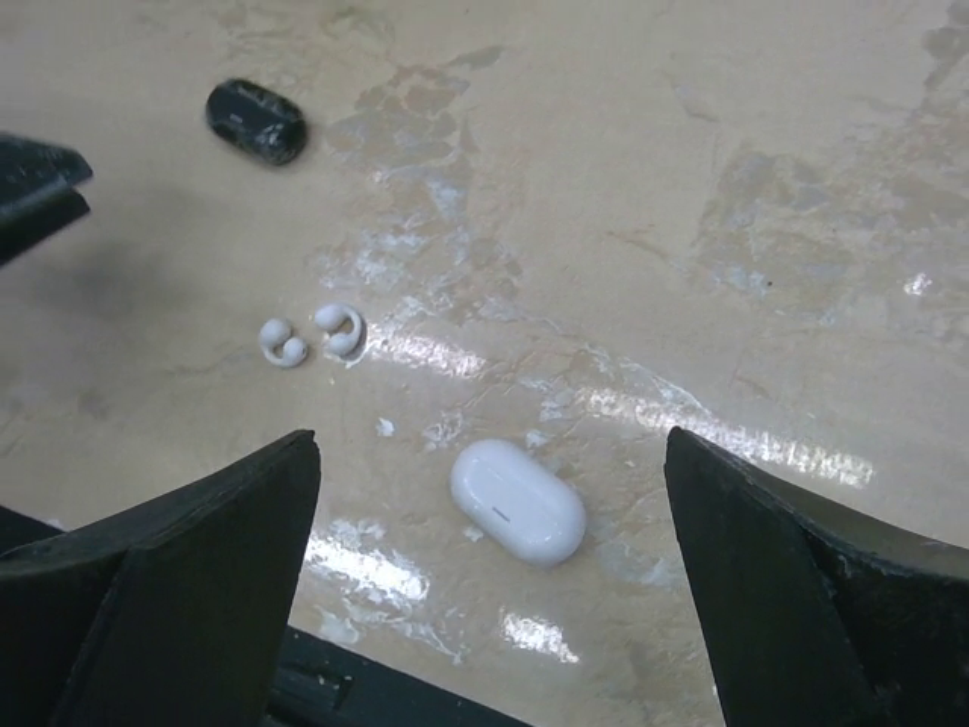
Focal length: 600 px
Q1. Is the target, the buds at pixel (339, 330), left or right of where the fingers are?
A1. left

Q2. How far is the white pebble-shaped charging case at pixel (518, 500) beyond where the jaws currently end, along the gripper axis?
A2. approximately 4.3 centimetres

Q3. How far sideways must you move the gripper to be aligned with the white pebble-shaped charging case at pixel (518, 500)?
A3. right by 1.1 centimetres

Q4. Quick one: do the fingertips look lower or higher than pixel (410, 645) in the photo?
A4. higher

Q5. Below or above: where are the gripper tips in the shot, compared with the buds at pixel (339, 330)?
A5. below

